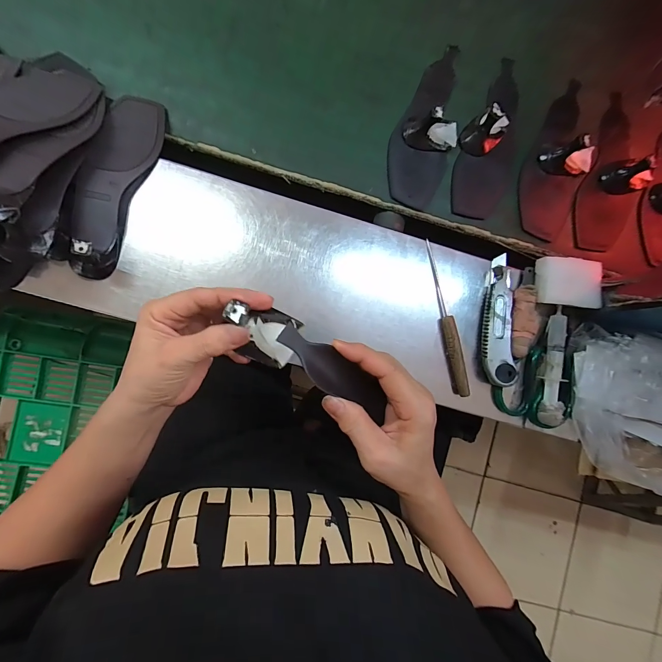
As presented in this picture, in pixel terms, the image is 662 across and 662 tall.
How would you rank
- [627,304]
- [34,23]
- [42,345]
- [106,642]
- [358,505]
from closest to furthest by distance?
[106,642]
[358,505]
[627,304]
[34,23]
[42,345]

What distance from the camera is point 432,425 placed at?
0.850ft

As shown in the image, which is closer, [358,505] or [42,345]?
[358,505]

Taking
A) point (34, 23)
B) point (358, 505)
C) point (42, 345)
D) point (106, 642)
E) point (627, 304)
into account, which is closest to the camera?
point (106, 642)

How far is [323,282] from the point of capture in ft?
1.36

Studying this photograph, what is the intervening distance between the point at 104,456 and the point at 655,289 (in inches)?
20.74

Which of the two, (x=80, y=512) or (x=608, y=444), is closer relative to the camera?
(x=80, y=512)

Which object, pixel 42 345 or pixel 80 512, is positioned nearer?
pixel 80 512

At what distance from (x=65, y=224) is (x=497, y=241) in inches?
20.72

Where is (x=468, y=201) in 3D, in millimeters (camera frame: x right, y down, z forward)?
(187, -175, 454)

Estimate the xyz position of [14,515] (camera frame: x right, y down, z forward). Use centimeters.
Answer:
(-26.0, 15.1, 27.4)

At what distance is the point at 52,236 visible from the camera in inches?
13.57

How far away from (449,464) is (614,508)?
805 millimetres

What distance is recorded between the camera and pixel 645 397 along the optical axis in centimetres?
36.1

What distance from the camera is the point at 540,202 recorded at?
45.7 cm

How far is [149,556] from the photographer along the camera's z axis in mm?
205

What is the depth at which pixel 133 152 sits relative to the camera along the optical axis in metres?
0.39

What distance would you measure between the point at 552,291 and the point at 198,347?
0.41 m

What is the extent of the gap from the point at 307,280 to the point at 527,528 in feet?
4.93

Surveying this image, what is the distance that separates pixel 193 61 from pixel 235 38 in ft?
0.21

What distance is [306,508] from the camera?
25.4cm

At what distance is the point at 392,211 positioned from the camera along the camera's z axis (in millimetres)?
448

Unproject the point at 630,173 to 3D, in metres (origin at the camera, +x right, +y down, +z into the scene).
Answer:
(0.403, -0.212, 0.450)
